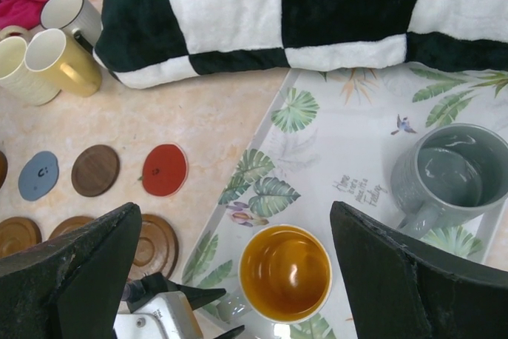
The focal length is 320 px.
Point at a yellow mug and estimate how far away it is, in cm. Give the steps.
Pixel: (59, 59)
Endpoints: (53, 83), (77, 44)
Apparent span = sqrt((77 - 53)^2 + (83 - 44)^2) = 46 px
Actual span ≈ 7.5 cm
Distance from the camera = focal length * actual span / apparent span = 320 * 7.5 / 46 = 52.2 cm
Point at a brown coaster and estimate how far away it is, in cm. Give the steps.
Pixel: (96, 165)
Endpoints: (76, 190), (114, 151)
Apparent span = sqrt((114 - 76)^2 + (190 - 151)^2) = 54 px
Actual span ≈ 8.9 cm
Distance from the camera = focal length * actual span / apparent span = 320 * 8.9 / 54 = 52.7 cm
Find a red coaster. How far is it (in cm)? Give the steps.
Pixel: (166, 168)
Endpoints: (164, 144), (164, 195)
Apparent span = 195 - 144 = 51 px
Actual span ≈ 8.3 cm
Distance from the camera = focal length * actual span / apparent span = 320 * 8.3 / 51 = 52.1 cm
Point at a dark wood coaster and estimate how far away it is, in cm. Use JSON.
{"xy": [15, 235], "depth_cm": 52.2}
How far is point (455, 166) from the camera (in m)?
0.381
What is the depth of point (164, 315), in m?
0.200
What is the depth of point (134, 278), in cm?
44.8
